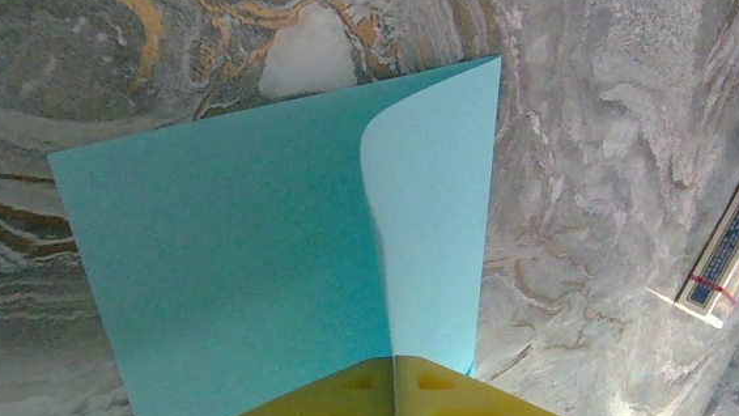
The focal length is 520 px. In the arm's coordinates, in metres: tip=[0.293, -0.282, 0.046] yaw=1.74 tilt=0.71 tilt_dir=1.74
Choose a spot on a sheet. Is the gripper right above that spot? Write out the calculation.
Sheet: pixel (246, 258)
Where the gripper would land: (308, 311)
Offset right in the picture ≈ -0.012 m
Offset up in the picture ≈ 0.019 m
Picture right, in the arm's axes = (cos(yaw), sin(yaw)) = (cos(1.74), sin(1.74)) = (-0.168, 0.986)
Picture up, in the arm's axes = (-sin(yaw), cos(yaw)) = (-0.986, -0.168)
Move = offset right * picture right + offset up * picture up = -0.012 * (-0.168, 0.986) + 0.019 * (-0.986, -0.168) = (-0.017, -0.015) m
Goal = tip + move = (0.293, -0.282) + (-0.017, -0.015) = (0.276, -0.297) m
Distance to move = sqrt((-0.017)^2 + (-0.015)^2) = 0.023 m
Lined up (within 0.02 m)? 0.023 >= 0.02, so no
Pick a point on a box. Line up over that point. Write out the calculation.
Box: pixel (731, 260)
Where the gripper would land: (308, 311)
Offset right in the picture ≈ 0.273 m
Offset up in the picture ≈ -0.095 m, ignoring height (the point only appears above the landing spot because of the viewpoint)
Picture right, in the arm's axes = (cos(yaw), sin(yaw)) = (cos(1.74), sin(1.74)) = (-0.168, 0.986)
Picture up, in the arm's axes = (-sin(yaw), cos(yaw)) = (-0.986, -0.168)
Move = offset right * picture right + offset up * picture up = 0.273 * (-0.168, 0.986) + (-0.095) * (-0.986, -0.168) = (0.048, 0.285) m
Goal = tip + move = (0.293, -0.282) + (0.048, 0.285) = (0.341, 0.003) m
Distance to move = sqrt(0.048^2 + 0.285^2) = 0.289 m
Already lined up (within 0.02 m)? 0.289 >= 0.02, so no
